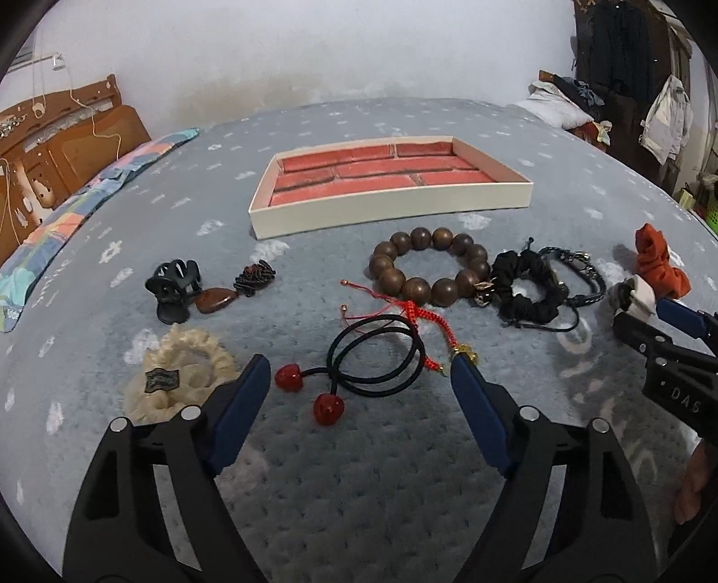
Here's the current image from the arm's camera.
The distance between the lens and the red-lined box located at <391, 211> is 27.6 cm.
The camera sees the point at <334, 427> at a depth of 12.7 cm.
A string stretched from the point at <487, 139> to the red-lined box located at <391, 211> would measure 49.0 cm.
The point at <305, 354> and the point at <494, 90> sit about 191.1 cm from each other.
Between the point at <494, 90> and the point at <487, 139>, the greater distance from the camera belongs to the point at <494, 90>.
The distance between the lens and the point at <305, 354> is 16.5 cm.
